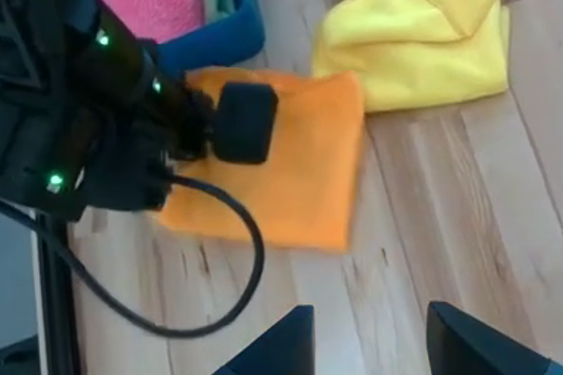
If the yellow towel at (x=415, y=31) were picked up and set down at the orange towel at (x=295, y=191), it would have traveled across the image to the left.
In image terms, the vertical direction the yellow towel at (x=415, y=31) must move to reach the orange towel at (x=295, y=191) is down.
